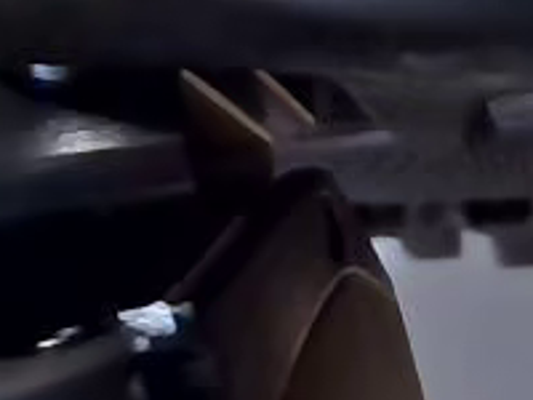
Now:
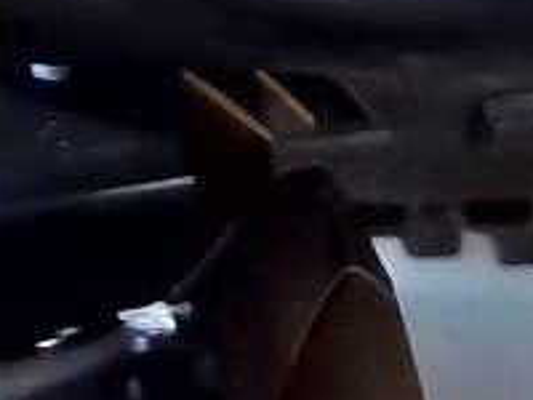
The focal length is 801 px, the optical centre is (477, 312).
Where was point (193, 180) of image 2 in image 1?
on the gripper
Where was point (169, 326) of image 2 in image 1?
on the gripper
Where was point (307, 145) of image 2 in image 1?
on the gripper
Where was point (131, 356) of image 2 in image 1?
on the gripper
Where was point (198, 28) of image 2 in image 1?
on the gripper
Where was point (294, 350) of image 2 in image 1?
on the gripper
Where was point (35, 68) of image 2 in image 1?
on the gripper
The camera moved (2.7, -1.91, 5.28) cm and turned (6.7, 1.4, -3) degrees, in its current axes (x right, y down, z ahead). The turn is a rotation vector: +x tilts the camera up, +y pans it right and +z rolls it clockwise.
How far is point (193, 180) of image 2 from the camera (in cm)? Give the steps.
Same point in image 1: it moves with the camera, so can't triangulate
Depth ≈ 6.3 cm
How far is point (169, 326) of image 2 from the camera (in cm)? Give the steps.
Same point in image 1: it moves with the camera, so can't triangulate
Depth ≈ 5.2 cm
